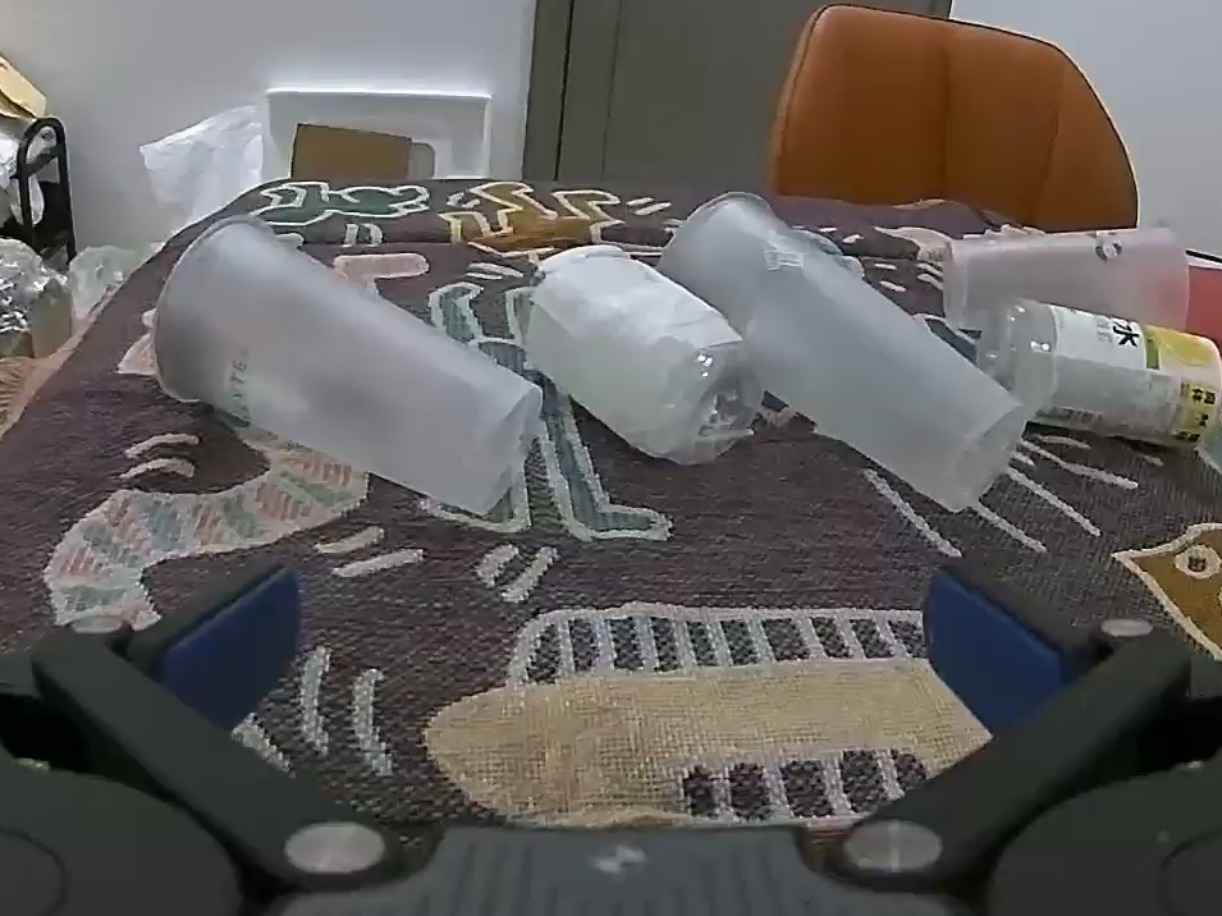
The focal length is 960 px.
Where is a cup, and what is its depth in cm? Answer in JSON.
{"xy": [266, 334], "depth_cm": 35.7}
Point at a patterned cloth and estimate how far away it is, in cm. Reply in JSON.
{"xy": [636, 640], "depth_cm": 30.7}
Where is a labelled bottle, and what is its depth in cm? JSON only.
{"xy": [1106, 374], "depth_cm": 42.8}
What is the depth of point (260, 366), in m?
0.36
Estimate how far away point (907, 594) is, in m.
0.34
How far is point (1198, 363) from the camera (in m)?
0.42
